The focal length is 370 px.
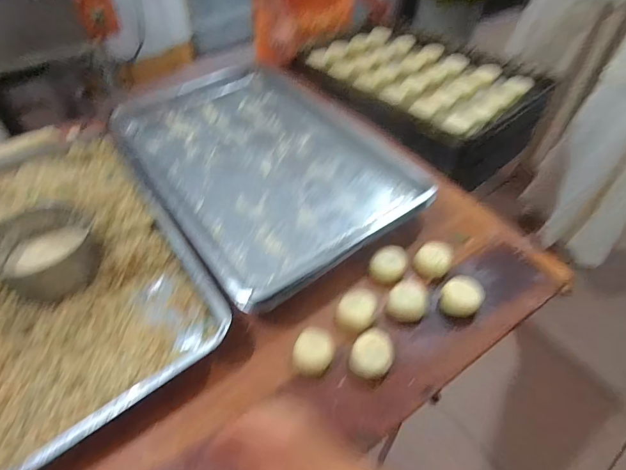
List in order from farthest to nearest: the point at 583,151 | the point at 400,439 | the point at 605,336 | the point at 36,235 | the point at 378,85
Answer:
the point at 605,336 > the point at 400,439 > the point at 583,151 > the point at 378,85 > the point at 36,235

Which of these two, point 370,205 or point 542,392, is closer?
point 370,205

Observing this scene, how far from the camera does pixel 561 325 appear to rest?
1436 mm

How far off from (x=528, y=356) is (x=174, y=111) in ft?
3.913

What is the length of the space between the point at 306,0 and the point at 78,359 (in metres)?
1.005

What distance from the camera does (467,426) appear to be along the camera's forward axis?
113.4cm

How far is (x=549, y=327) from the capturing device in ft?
4.757

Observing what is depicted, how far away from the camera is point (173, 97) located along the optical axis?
88.0cm

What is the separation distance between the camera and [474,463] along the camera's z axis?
1093 mm

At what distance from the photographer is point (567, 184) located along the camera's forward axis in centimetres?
113.7

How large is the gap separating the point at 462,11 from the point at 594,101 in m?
1.447

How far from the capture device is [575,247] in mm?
1187

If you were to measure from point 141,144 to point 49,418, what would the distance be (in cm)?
53.3

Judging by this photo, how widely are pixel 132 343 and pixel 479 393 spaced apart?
1.036 m

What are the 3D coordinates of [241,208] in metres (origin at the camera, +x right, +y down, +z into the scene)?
(-0.131, -0.050, 0.661)

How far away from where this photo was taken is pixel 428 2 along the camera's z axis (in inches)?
83.77

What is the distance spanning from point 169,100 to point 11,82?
139.3 centimetres

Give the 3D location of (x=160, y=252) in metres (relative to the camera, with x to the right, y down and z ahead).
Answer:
(-0.254, 0.029, 0.600)

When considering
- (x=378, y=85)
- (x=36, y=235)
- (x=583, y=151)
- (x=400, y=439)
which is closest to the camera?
(x=36, y=235)

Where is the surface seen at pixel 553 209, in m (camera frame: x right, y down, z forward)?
(0.755, -0.084, 1.206)

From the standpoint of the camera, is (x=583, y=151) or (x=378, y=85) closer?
(x=378, y=85)

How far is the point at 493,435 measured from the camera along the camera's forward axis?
1.103 m

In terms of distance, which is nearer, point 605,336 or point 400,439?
point 400,439
